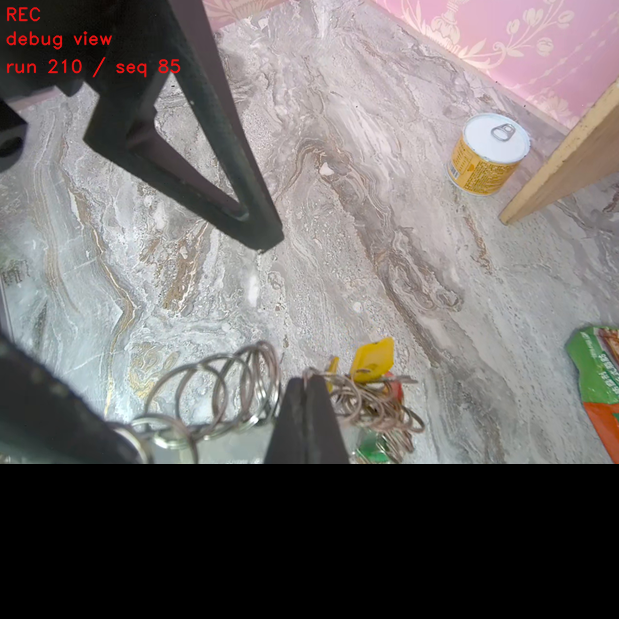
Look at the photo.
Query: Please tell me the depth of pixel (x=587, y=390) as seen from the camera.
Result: approximately 312 mm
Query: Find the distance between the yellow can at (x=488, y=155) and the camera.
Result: approximately 368 mm
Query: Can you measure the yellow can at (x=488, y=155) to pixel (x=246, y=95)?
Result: approximately 356 mm
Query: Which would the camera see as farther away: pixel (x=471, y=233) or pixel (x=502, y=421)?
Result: pixel (x=471, y=233)
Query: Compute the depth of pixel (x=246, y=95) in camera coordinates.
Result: approximately 507 mm
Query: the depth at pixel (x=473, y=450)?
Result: approximately 296 mm
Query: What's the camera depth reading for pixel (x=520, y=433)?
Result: approximately 301 mm
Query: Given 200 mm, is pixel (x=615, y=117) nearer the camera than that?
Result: nope
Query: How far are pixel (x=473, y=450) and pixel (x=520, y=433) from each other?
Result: approximately 45 mm
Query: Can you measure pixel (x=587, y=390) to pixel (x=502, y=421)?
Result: approximately 85 mm
